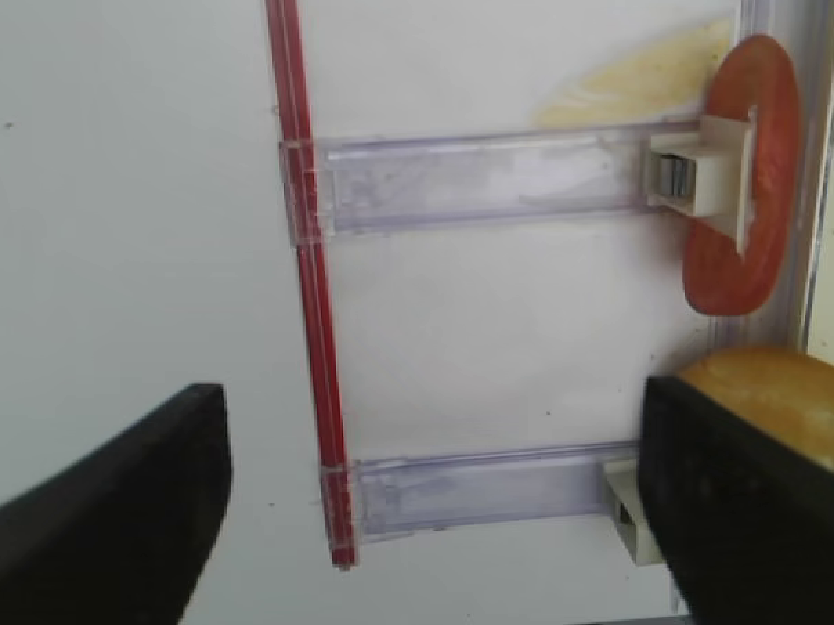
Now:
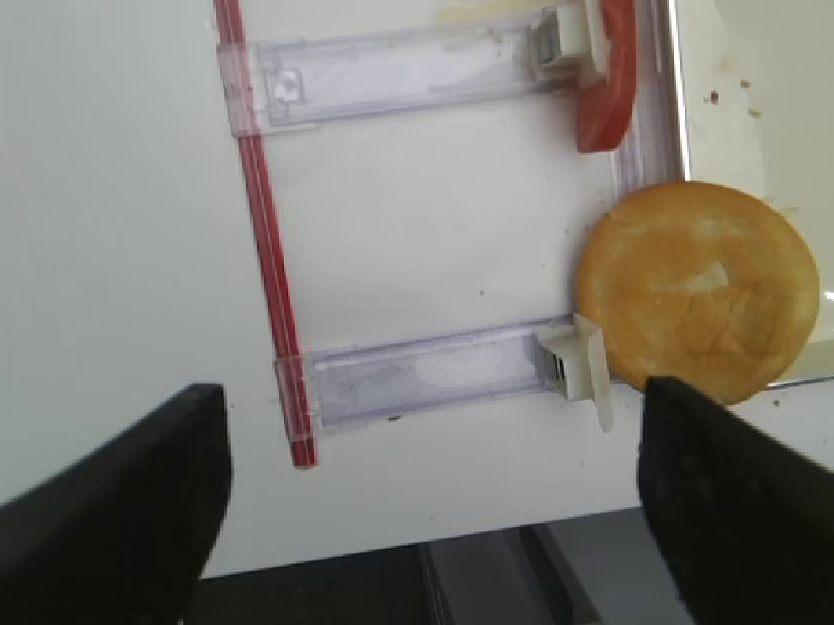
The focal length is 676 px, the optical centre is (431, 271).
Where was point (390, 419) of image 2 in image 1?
[435, 530]
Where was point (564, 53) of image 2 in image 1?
[699, 212]
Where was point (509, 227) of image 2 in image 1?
[588, 350]
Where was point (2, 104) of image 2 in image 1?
[18, 187]
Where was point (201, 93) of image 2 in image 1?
[255, 189]
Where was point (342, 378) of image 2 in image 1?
[390, 489]
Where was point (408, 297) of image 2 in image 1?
[469, 415]
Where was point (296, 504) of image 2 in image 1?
[332, 600]
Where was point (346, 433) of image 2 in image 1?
[389, 540]
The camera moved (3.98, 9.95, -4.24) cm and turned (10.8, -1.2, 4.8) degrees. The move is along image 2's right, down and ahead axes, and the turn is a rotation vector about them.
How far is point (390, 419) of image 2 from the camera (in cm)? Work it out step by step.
In image 1: (435, 530)
Lens distortion: small
With the camera's turn undone = (435, 530) rotated by (-10.8, 1.2, -4.8) degrees = (480, 688)
Shift in y = 688 - 419 = 269 px
Pixels from centre = 688 - 271 = 417 px
Depth = (focal length * move down - pixels from centre * move ahead) / shift = (676 * 9.95 - 417 * (-4.24)) / 269 = (6726.2 - (-1768.08)) / 269 = 8494.28 / 269 = 31.6 cm
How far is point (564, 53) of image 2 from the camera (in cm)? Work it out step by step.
In image 1: (699, 212)
Lens distortion: small
With the camera's turn undone = (699, 212) rotated by (-10.8, 1.2, -4.8) degrees = (714, 317)
Shift in y = 317 - 53 = 264 px
Pixels from centre = 317 - 271 = 46 px
Depth = (focal length * move down - pixels from centre * move ahead) / shift = (676 * 9.95 - 46 * (-4.24)) / 264 = (6726.2 - (-195.04)) / 264 = 6921.24 / 264 = 26.2 cm
